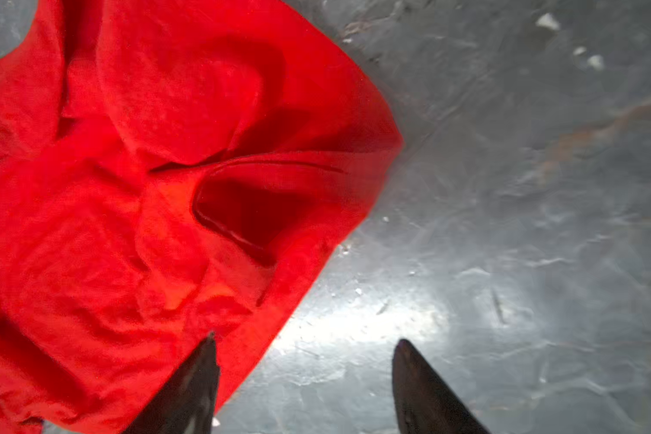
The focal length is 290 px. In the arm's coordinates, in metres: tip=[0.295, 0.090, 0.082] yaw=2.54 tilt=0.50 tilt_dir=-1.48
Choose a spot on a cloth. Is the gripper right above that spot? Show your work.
Cloth: at (146, 171)
Going straight down, the gripper lands at: (347, 268)
Offset right in the image: about -0.115 m
Offset up in the image: about 0.051 m
Image right, in the arm's axes = (cos(yaw), sin(yaw)) = (cos(2.54), sin(2.54)) = (-0.824, 0.566)
Image up, in the arm's axes = (-sin(yaw), cos(yaw)) = (-0.566, -0.824)
Move = offset right * image right + offset up * image up = -0.115 * (-0.824, 0.566) + 0.051 * (-0.566, -0.824) = (0.066, -0.107) m
Target = tip + move = (0.295, 0.090) + (0.066, -0.107) = (0.361, -0.017) m
Distance to move = sqrt(0.066^2 + (-0.107)^2) = 0.126 m
Lined up (within 0.02 m)? 0.126 >= 0.02, so no
